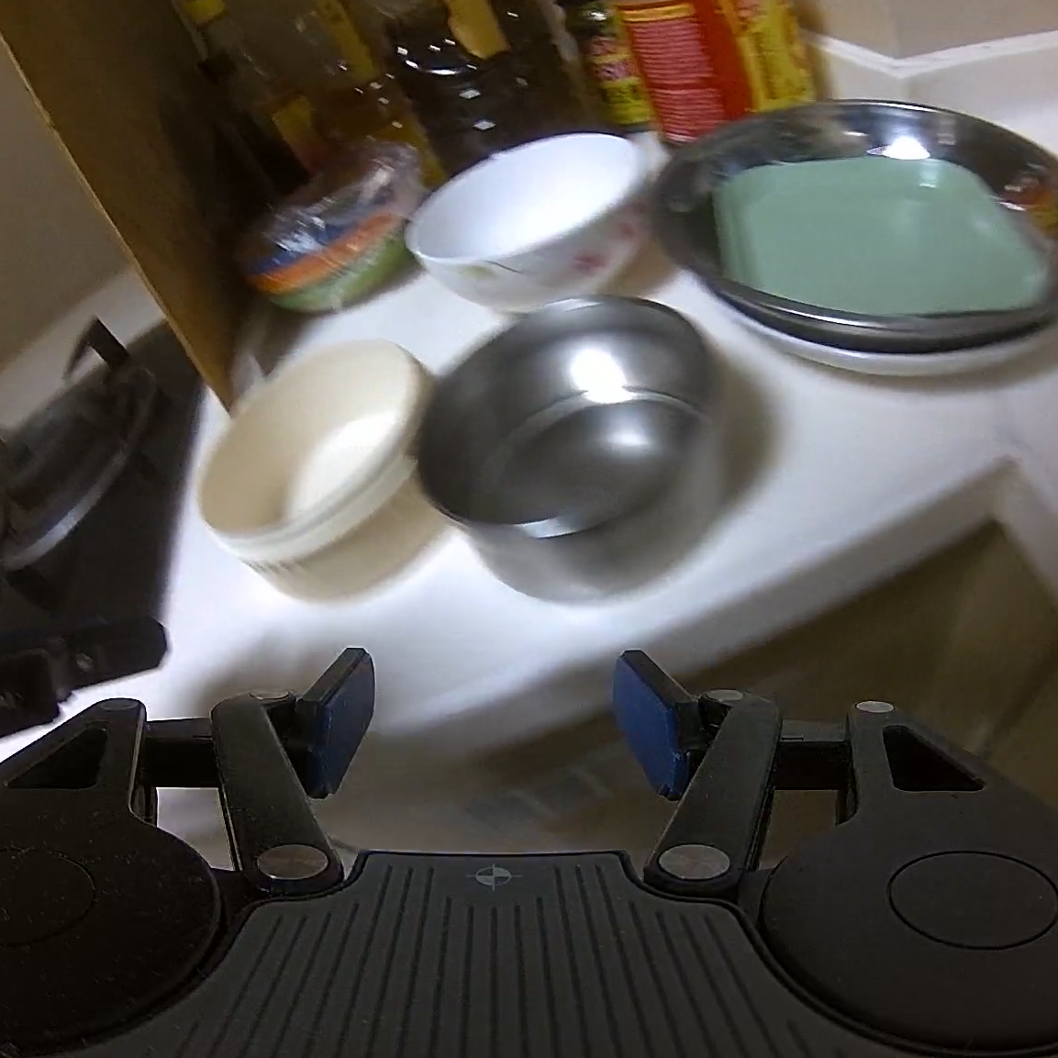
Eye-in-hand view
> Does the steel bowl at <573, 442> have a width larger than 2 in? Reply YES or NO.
YES
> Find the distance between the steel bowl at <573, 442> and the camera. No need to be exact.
Somewhere near 29 cm.
